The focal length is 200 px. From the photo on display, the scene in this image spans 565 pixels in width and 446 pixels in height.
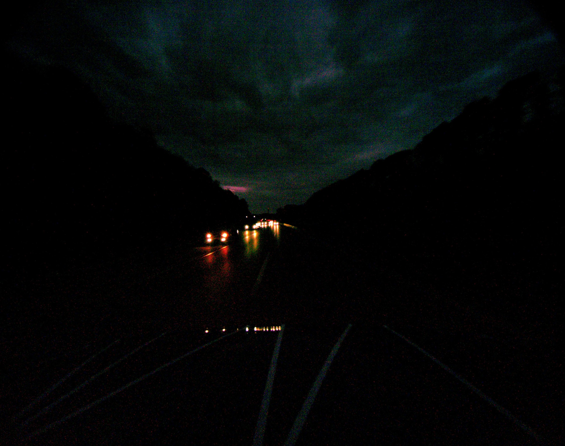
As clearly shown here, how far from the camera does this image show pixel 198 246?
1556cm

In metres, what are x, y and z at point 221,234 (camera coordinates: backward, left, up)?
(-16.00, 5.05, -0.78)

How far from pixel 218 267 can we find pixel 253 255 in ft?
8.61

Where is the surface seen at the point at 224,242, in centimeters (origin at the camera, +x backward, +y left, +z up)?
(-1587, 474, -134)

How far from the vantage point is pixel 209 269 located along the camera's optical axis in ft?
24.4

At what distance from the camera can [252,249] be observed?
1251cm

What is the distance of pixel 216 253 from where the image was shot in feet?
38.1

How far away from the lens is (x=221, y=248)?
14116mm

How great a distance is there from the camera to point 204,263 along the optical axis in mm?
8686

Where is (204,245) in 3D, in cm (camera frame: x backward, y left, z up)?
(-1590, 635, -167)

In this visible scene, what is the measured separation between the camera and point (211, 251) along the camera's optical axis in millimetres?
12722

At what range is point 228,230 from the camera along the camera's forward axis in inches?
706

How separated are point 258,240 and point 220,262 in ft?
35.1

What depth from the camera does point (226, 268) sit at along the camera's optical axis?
296 inches
